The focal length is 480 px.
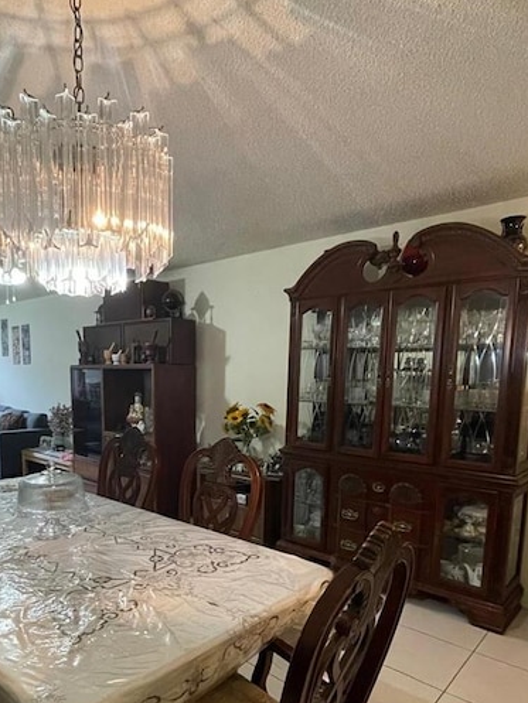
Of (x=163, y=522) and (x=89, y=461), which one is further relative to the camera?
(x=89, y=461)

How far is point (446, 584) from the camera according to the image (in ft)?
8.89

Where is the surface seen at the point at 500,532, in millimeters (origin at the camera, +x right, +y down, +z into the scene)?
(1204, 968, 2589)

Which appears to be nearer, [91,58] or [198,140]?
[91,58]

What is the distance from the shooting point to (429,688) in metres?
2.01

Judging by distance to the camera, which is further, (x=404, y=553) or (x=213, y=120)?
(x=213, y=120)

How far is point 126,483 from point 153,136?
5.40 feet

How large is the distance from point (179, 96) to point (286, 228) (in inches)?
62.9

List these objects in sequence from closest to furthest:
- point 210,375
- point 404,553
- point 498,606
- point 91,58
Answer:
point 404,553
point 91,58
point 498,606
point 210,375

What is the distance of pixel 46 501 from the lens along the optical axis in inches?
78.5

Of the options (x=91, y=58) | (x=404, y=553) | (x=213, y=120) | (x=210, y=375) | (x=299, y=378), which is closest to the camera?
(x=404, y=553)

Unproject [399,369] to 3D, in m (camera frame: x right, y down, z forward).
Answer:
(0.77, 0.15, 3.02)

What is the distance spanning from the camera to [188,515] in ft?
6.99

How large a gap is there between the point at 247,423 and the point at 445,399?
1.37 metres

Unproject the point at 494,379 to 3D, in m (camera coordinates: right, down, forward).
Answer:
(1.17, 0.19, 2.75)

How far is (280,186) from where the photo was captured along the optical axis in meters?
2.71

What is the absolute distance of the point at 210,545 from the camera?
1636mm

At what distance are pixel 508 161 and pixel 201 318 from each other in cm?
239

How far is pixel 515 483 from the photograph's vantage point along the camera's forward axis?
101 inches

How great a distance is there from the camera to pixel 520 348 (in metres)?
2.65

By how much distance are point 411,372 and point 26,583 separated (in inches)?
93.8

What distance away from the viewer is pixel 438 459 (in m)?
2.78

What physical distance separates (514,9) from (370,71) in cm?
39
